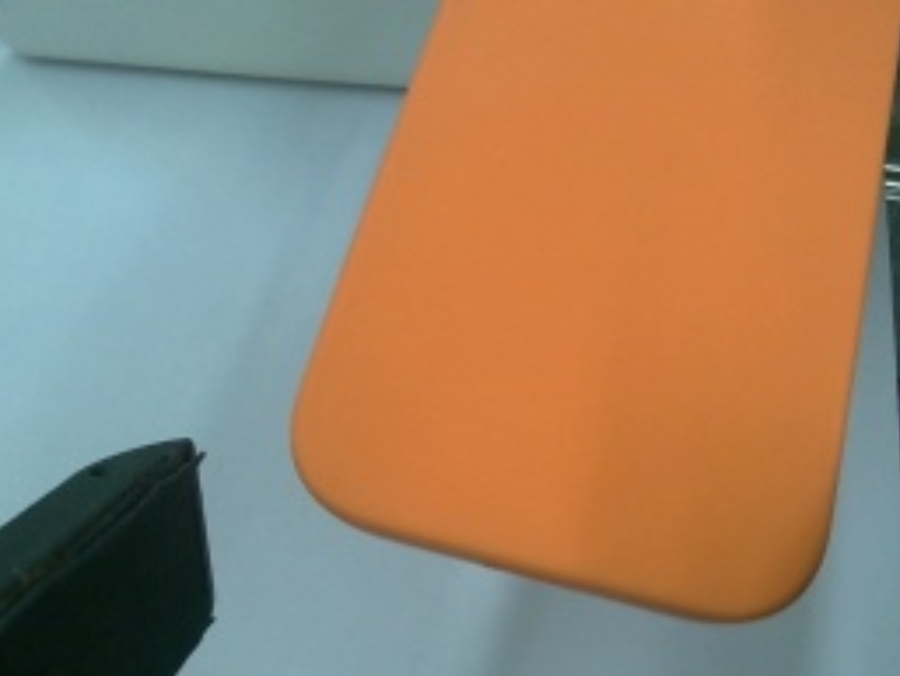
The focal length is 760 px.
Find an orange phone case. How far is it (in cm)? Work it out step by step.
Pixel: (572, 422)
Endpoints: (356, 243), (858, 318)
Apparent size = √((858 - 356)² + (318 - 243)²) = 508 px
Physical size ≈ 7.2 cm
Depth = focal length × physical size / apparent size = 760 × 7.2 / 508 = 10.8 cm
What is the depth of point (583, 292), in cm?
10.9
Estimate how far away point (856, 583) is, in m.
0.197
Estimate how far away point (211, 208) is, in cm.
28.1
